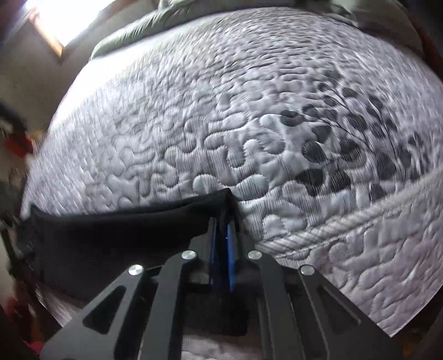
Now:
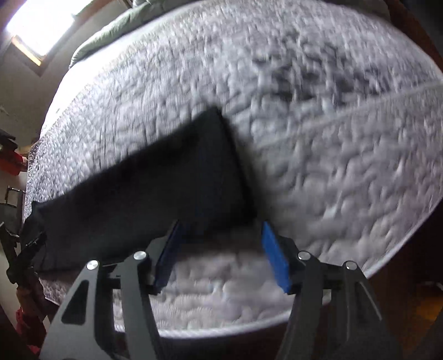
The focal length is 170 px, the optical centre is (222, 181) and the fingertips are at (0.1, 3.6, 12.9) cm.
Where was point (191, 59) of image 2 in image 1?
[203, 95]
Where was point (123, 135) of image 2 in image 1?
[116, 180]
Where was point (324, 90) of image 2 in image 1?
[362, 172]
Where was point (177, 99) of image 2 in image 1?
[178, 157]
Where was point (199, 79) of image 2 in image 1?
[208, 134]
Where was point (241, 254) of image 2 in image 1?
[224, 344]
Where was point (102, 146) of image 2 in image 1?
[95, 181]
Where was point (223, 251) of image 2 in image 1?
[207, 339]
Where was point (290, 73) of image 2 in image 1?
[326, 142]
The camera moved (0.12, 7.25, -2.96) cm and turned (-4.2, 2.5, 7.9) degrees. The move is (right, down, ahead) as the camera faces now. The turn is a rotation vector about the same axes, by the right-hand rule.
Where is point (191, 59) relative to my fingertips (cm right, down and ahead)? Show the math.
Same point in image 1: (203, 95)
Lens distortion: too large to triangulate
Depth by eye ≈ 21.0 cm
Right of the camera ≈ -4.9 cm
Down from the camera ≈ -18.9 cm
From the fingertips = (right, down, depth) − fingertips = (-4.9, -18.9, 21.0) − (0.1, 3.6, 12.9) = (-5.0, -22.5, 8.1) cm
Between the fingers? no
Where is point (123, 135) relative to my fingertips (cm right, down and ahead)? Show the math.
Same point in image 1: (116, 180)
Lens distortion: too large to triangulate
Depth by eye ≈ 21.1 cm
Right of the camera ≈ -14.5 cm
Down from the camera ≈ -6.7 cm
From the fingertips = (right, down, depth) − fingertips = (-14.5, -6.7, 21.1) − (0.1, 3.6, 12.9) = (-14.6, -10.3, 8.2) cm
Between the fingers? no
